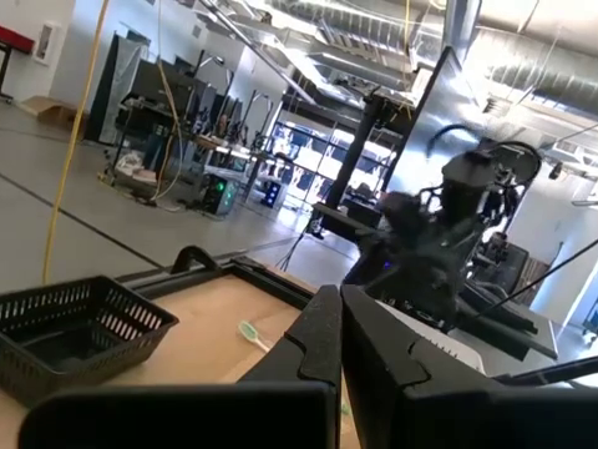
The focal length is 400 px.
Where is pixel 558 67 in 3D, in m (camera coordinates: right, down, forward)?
(2.182, -1.314, 3.373)

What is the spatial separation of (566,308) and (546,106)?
2111 millimetres

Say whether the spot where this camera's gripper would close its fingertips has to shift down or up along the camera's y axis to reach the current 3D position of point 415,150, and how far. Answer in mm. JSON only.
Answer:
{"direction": "up", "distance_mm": 233}

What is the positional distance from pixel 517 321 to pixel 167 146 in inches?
165.14

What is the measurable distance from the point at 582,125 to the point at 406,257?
470.0 cm

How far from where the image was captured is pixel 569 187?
4.462m

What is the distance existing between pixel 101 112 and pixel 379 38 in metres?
3.921

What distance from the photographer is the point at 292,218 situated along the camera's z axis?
5.141 m

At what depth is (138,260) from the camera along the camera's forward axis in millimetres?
2845

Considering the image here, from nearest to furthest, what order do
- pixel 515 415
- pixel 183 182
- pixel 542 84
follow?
pixel 515 415 < pixel 542 84 < pixel 183 182

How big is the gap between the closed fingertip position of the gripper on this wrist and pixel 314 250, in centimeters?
486.8

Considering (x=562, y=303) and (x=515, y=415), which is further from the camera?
(x=562, y=303)

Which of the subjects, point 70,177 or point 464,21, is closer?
point 464,21

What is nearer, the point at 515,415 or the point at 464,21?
the point at 515,415

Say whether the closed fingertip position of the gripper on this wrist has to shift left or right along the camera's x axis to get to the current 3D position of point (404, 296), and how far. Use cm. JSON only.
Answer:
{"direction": "right", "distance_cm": 12.2}

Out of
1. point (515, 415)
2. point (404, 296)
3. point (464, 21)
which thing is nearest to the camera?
point (515, 415)

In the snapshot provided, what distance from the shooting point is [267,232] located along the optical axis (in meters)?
5.058

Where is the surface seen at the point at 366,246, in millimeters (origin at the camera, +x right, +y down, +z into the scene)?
(92, 30, 551)

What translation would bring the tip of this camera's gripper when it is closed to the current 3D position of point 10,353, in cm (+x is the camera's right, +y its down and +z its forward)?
(-22.6, 7.6, 18.9)

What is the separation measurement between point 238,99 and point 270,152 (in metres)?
0.825

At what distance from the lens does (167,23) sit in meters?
5.039

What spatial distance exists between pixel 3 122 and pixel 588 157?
6.798 meters

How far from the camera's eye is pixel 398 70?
463.0cm

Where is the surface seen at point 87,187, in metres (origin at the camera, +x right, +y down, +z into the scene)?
(-2.105, -0.366, 4.001)

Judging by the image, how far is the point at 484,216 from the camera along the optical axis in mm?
529

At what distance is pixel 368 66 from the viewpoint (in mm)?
4694

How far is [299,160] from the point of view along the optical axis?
16.508ft
